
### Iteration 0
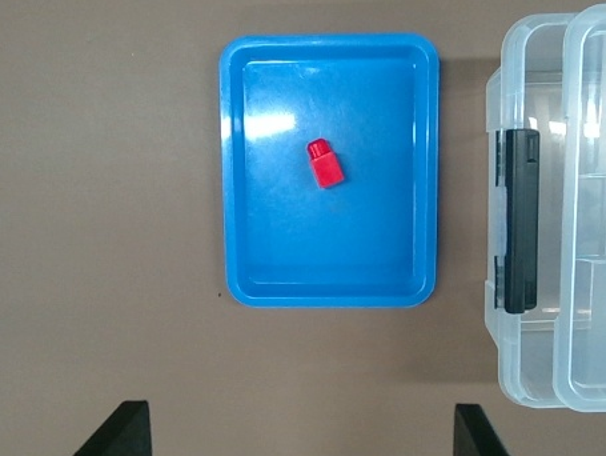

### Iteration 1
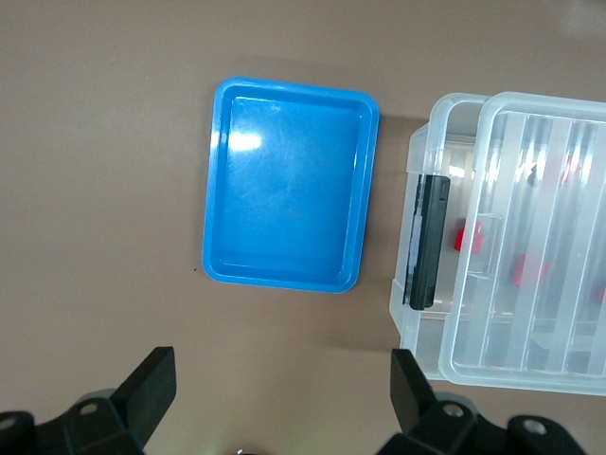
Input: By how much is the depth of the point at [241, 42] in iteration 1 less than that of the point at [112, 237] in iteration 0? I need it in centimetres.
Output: 10.9 centimeters
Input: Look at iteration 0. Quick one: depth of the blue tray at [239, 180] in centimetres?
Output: 66.0 centimeters
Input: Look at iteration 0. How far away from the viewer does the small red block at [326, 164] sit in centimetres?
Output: 63.0 centimeters
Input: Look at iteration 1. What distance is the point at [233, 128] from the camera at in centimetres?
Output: 60.5 centimeters
